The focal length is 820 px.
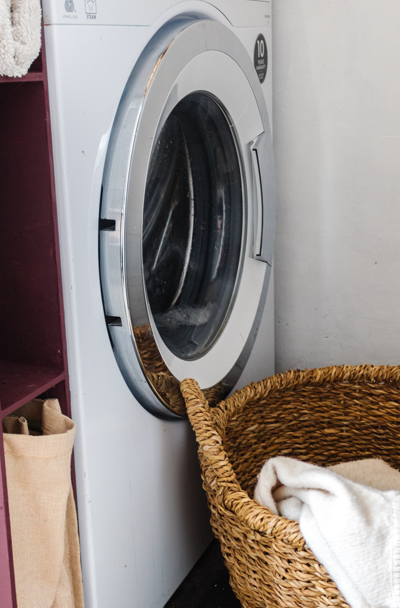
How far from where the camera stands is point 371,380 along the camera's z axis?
1.61m

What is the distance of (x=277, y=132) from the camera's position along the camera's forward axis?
1.77 meters

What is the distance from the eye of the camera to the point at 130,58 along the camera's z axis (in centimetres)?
115

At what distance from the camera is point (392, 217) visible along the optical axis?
1708mm

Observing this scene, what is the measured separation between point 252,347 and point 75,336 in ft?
1.90

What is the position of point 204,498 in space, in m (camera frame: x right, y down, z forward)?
(0.01, 0.37, 1.58)

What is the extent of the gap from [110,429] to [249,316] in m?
0.47

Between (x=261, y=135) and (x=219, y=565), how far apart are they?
82 cm

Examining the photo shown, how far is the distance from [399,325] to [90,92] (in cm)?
95

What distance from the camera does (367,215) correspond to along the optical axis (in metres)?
1.73

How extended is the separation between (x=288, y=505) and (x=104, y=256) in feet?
1.72

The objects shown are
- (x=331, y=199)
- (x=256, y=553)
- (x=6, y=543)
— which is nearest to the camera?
(x=6, y=543)

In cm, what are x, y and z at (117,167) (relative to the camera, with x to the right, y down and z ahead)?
(-11, -18, 112)

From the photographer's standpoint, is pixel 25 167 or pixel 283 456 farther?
pixel 283 456

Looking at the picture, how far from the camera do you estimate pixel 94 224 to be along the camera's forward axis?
3.67 ft

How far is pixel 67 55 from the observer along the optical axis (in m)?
1.02

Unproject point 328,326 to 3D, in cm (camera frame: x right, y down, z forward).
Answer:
(29, 5, 184)

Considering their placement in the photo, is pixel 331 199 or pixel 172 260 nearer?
pixel 172 260

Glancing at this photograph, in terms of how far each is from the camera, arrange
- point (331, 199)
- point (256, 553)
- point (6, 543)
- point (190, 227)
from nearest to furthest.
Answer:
point (6, 543) → point (256, 553) → point (190, 227) → point (331, 199)

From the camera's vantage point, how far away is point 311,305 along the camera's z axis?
1.84 metres

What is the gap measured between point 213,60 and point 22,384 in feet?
1.98

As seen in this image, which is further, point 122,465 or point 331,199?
point 331,199

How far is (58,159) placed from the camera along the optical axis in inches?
41.2
